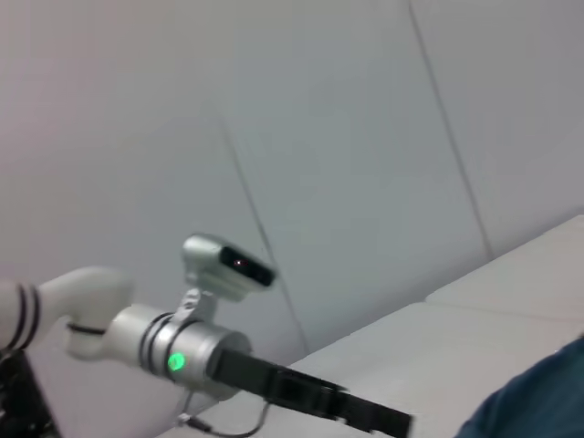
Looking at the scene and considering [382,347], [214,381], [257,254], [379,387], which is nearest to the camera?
[214,381]

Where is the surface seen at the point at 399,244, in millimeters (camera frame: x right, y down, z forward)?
(189, 41, 1021)

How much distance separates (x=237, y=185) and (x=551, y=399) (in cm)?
60.9

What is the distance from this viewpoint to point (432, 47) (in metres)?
1.018

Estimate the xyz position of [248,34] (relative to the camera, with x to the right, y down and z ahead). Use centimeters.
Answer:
(-8.3, -32.1, 95.0)

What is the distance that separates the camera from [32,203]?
0.876m

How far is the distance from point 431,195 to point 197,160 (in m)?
0.433

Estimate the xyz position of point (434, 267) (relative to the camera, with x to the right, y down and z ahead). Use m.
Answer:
(0.258, 0.086, 1.040)

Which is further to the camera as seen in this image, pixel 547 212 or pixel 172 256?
pixel 547 212

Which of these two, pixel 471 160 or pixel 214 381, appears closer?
pixel 214 381

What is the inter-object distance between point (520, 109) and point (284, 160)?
0.474 m

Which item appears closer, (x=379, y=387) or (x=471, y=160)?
(x=379, y=387)

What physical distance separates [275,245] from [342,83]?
1.025 ft

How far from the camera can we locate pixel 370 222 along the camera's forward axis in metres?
1.007

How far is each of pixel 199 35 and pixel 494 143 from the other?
1.895 feet

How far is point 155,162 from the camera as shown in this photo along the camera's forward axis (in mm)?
924

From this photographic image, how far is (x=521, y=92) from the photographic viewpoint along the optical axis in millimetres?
1069

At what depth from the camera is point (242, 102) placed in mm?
954

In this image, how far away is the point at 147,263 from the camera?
92.6 cm

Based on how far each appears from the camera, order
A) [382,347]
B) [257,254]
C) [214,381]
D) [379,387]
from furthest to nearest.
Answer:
1. [257,254]
2. [382,347]
3. [379,387]
4. [214,381]

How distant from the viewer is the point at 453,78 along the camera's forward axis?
103.2 cm

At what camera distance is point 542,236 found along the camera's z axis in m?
1.053

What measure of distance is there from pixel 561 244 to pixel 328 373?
469mm
